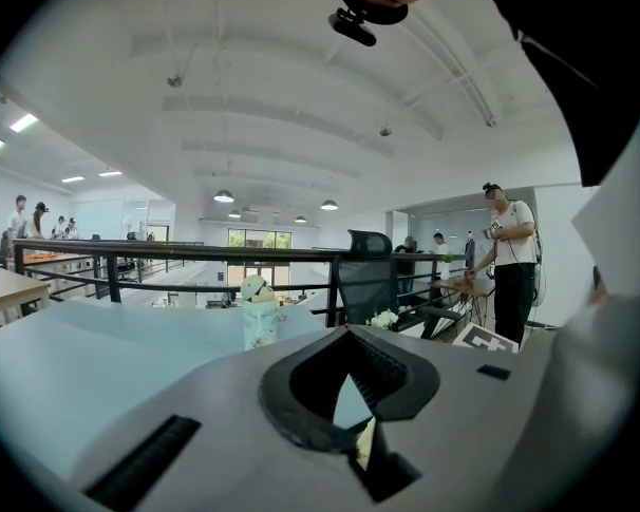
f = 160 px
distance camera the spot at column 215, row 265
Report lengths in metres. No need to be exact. 5.77
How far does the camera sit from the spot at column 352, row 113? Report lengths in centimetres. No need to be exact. 253
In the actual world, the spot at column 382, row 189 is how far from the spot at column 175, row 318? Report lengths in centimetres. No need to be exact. 523
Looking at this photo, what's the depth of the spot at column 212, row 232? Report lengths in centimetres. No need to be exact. 530
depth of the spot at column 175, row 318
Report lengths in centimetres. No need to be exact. 45
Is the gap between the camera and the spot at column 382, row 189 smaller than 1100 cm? Yep.
